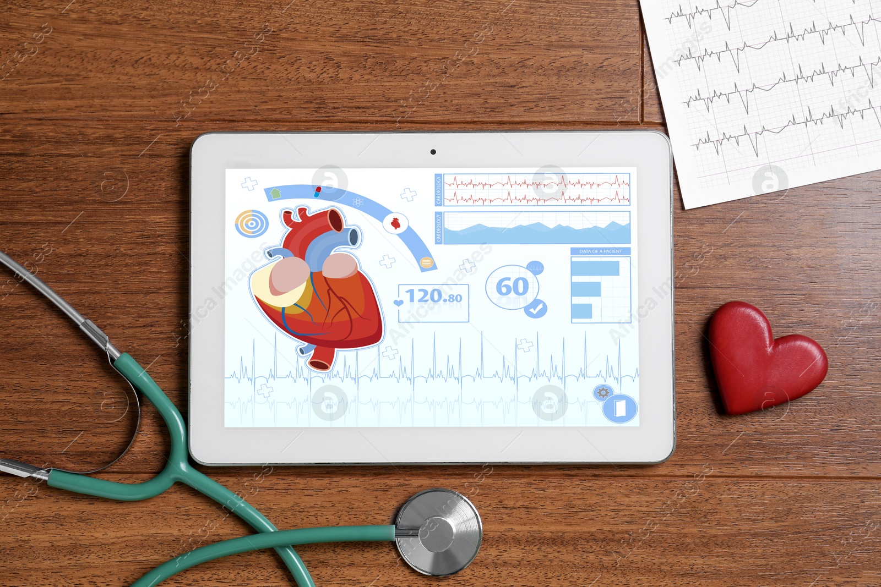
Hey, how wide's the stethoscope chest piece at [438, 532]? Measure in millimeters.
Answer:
I'd estimate 46 mm.
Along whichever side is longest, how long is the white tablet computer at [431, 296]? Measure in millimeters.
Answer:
Around 252 mm, longest side.
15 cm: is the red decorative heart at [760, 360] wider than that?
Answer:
No
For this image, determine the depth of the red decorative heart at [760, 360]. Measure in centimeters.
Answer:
The depth is 31.9 cm.
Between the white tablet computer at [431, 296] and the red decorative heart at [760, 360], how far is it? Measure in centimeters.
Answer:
Best guess: 17.6 cm.
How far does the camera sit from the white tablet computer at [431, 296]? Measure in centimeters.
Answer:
The white tablet computer at [431, 296] sits about 31.9 cm away.
